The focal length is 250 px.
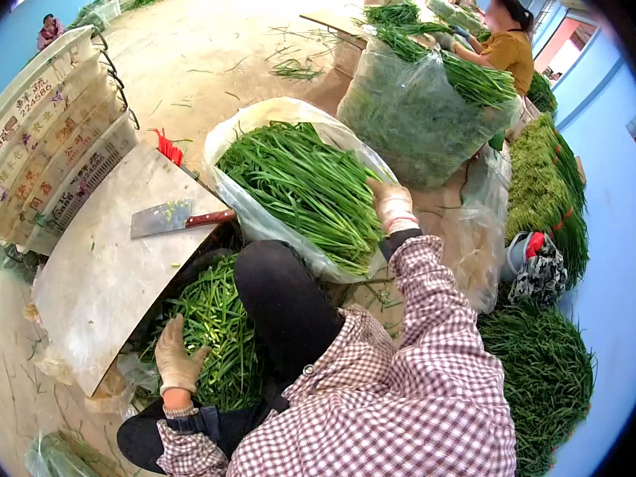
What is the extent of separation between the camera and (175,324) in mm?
391

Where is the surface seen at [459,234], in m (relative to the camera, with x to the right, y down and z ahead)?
(0.670, -0.021, 1.019)

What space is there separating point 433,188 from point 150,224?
121.6 cm

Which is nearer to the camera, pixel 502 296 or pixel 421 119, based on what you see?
pixel 421 119

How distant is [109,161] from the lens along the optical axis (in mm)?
600

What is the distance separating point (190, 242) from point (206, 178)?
16.9 centimetres

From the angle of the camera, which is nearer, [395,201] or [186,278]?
[395,201]

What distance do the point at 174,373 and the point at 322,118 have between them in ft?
2.456

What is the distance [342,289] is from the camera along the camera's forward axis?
0.854m

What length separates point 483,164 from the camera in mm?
1322

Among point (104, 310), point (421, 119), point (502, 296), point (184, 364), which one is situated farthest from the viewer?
point (502, 296)

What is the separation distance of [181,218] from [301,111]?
0.473 metres

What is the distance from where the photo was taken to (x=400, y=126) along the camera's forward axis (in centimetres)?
82.4

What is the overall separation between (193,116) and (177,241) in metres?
0.854

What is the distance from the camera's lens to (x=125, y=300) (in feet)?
1.456

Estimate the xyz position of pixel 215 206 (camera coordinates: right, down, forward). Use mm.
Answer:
(-245, -79, 548)

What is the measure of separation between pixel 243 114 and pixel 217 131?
93 mm

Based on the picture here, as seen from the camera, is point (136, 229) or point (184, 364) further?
point (136, 229)

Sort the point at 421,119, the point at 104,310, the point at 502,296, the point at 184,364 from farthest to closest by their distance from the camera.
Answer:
the point at 502,296, the point at 421,119, the point at 104,310, the point at 184,364

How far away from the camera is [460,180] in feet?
3.896

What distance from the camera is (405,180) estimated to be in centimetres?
108.0

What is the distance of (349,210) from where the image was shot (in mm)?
620

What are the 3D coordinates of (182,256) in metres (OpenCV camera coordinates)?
(-0.308, 0.039, 0.495)
